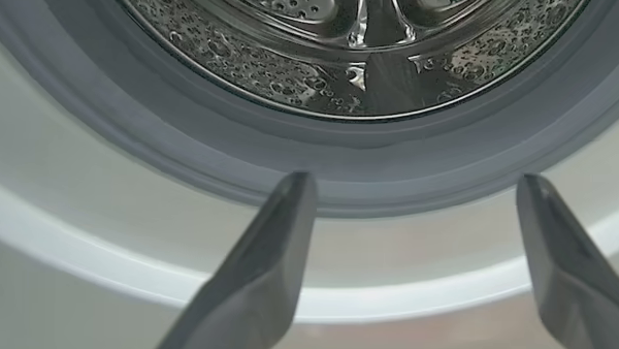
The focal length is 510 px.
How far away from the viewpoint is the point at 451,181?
276 millimetres

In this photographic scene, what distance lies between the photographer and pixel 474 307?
1.075ft

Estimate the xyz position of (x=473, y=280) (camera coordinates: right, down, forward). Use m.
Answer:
(0.106, 0.070, 0.329)

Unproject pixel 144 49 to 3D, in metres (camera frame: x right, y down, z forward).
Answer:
(-0.083, -0.064, 0.278)

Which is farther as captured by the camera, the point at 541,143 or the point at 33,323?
the point at 33,323

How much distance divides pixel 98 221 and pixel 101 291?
4.2 centimetres

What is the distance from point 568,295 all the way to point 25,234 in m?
0.291

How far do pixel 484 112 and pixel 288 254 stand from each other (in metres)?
0.225

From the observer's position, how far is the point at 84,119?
265 millimetres

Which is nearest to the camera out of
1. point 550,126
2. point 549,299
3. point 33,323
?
point 549,299

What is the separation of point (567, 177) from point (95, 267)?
27.0 cm

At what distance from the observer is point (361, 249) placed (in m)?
0.324

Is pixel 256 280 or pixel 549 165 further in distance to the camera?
pixel 549 165

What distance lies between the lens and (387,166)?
0.289m

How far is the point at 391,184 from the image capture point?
0.283 metres

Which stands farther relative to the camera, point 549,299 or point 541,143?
point 541,143

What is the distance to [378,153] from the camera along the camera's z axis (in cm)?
29.6

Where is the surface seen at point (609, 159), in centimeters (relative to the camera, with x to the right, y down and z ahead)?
(16.9, -0.6, 26.5)

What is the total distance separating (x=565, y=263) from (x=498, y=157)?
199 millimetres

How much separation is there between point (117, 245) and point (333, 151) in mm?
132

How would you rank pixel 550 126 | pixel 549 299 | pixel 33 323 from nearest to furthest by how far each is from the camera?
1. pixel 549 299
2. pixel 550 126
3. pixel 33 323

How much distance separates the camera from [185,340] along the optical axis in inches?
2.91

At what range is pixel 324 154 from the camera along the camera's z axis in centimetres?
29.9
